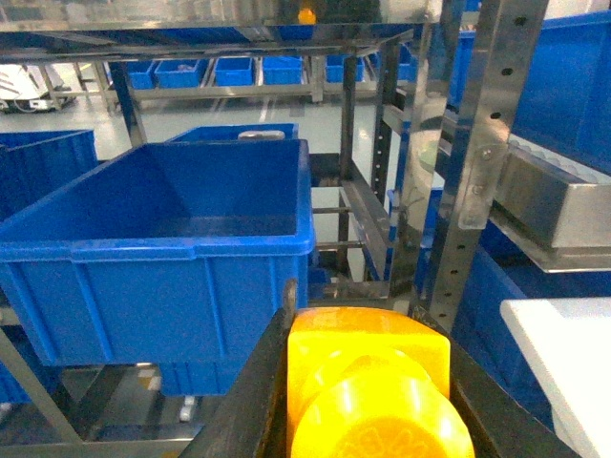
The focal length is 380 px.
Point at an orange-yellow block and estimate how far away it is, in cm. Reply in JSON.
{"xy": [368, 390], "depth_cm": 6.4}
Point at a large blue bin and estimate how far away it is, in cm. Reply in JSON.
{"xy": [159, 258], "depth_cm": 37.1}
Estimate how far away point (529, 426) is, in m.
0.063
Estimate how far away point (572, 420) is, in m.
0.365
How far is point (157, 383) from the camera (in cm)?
123.0
